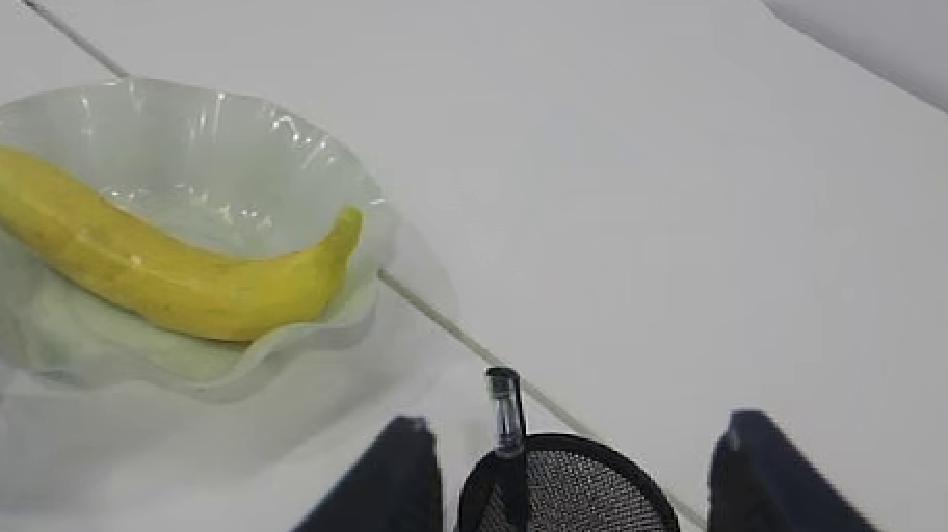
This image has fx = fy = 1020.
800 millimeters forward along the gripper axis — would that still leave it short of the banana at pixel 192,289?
No.
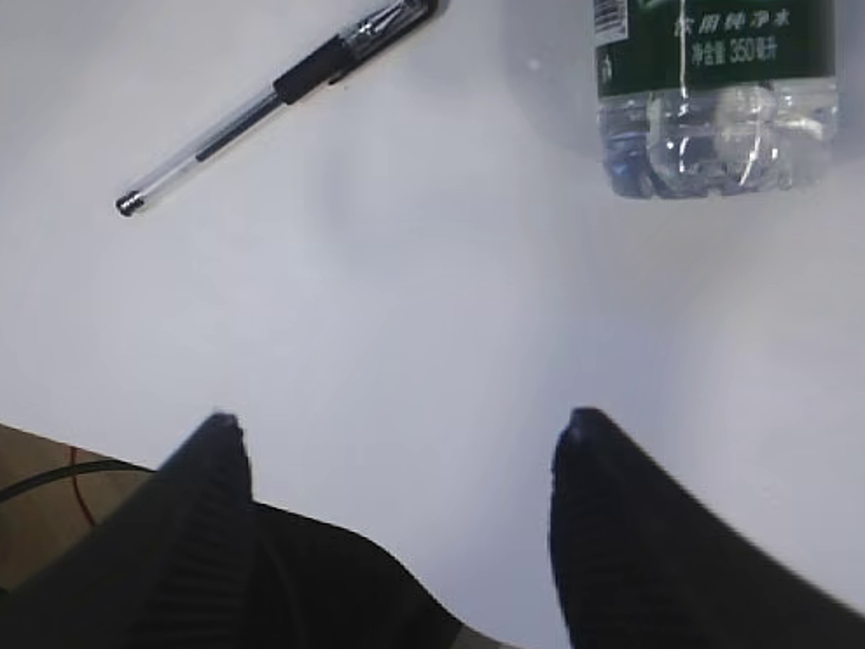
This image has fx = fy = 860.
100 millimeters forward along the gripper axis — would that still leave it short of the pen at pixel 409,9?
Yes.
